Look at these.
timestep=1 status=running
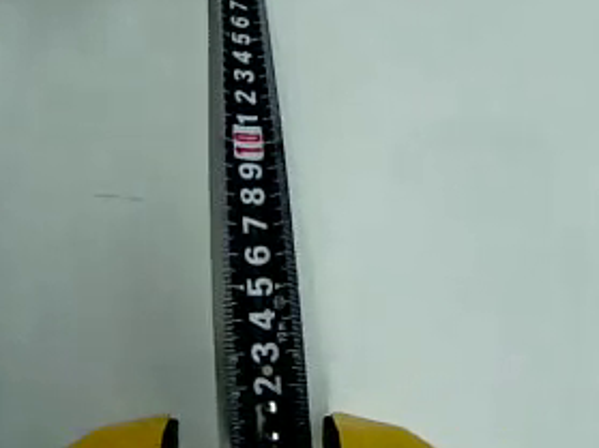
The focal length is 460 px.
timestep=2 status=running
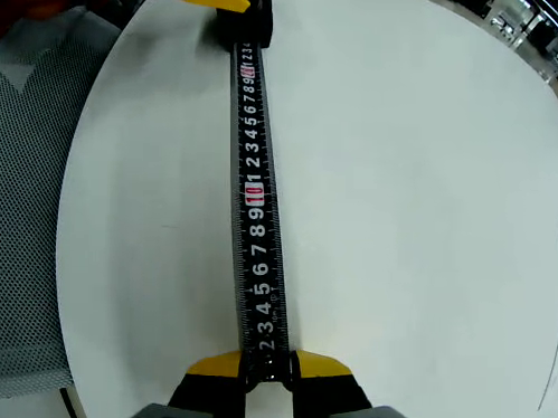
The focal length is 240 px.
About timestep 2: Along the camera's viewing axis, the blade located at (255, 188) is 12.1 centimetres out.
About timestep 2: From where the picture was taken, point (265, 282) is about 10.8 centimetres away.
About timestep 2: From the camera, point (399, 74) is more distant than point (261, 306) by 6.7 centimetres.
